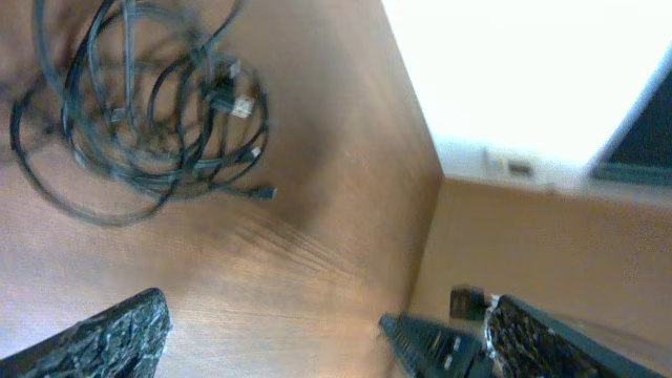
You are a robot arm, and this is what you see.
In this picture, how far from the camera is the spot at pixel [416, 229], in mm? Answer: 921 mm
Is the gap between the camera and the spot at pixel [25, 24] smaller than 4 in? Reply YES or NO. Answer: NO
